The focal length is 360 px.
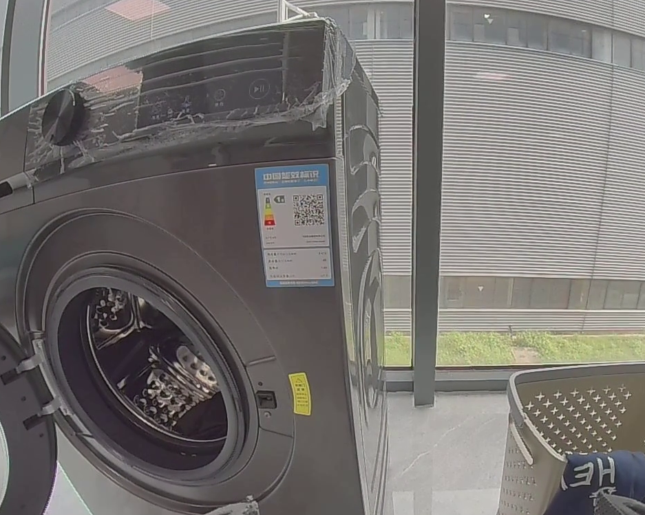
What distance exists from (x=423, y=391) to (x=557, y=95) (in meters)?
1.007

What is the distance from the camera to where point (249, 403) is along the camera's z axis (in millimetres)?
401

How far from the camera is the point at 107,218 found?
38.1 centimetres

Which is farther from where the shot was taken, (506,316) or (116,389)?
(506,316)

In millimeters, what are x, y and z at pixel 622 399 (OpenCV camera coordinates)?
(613, 280, 526)

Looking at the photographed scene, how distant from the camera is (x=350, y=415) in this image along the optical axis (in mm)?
364

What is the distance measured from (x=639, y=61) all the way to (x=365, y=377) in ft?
4.101

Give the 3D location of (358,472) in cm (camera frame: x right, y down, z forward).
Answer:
(3.3, 25.8, 38.3)

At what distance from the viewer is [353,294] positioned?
36.9cm

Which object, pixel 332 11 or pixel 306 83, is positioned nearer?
pixel 306 83

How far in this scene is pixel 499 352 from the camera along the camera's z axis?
1096mm

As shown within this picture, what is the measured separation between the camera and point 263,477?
1.390 ft

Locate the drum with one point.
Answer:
(153, 377)

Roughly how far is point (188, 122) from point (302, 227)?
139 millimetres

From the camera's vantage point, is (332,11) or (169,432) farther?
(332,11)

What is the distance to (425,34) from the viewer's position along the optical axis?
0.812 m

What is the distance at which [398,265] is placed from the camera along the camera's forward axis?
1022 mm
